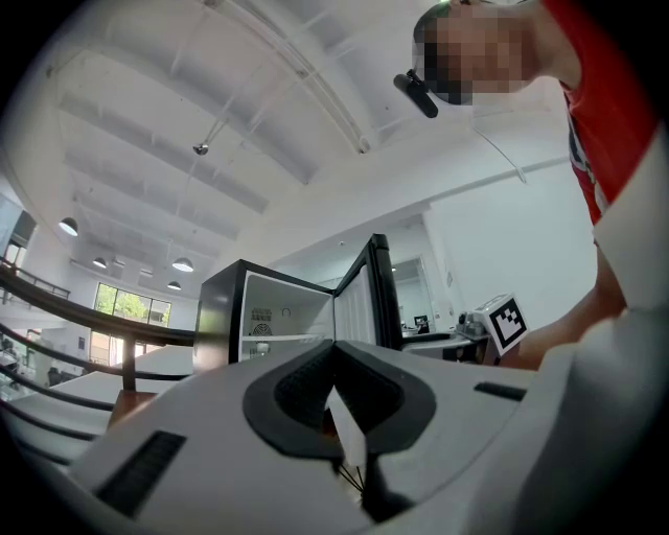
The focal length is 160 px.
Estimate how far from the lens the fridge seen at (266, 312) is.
0.59 metres

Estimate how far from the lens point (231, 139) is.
1.95 metres

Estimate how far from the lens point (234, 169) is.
2.54 metres

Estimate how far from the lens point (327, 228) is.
2.13 metres

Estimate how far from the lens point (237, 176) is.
2.69 metres

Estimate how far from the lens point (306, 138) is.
2.12 metres

